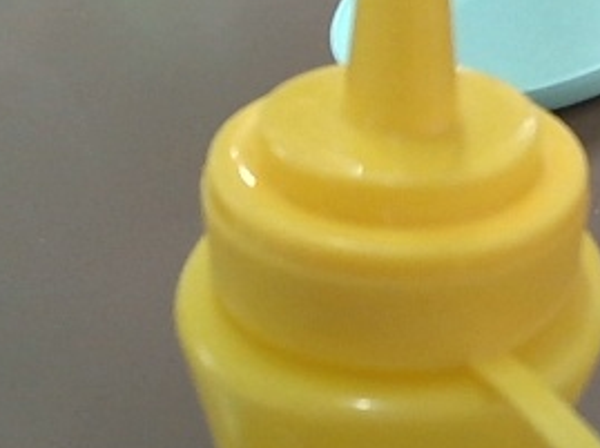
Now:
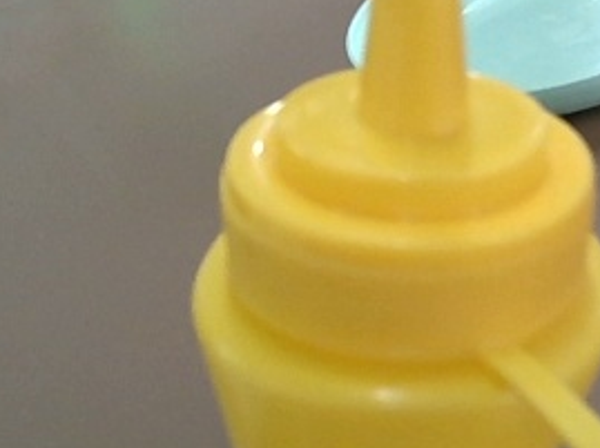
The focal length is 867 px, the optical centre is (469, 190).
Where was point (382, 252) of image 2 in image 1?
moved
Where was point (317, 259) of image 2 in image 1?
moved
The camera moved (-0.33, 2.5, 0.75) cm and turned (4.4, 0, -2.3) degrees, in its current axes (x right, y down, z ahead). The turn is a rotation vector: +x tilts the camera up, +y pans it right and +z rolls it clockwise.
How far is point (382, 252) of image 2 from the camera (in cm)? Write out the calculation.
Same point in image 1: it moved, so can't triangulate
Depth by eye ≈ 7.0 cm
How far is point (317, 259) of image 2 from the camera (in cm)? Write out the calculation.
Same point in image 1: it moved, so can't triangulate
Depth by eye ≈ 7.0 cm
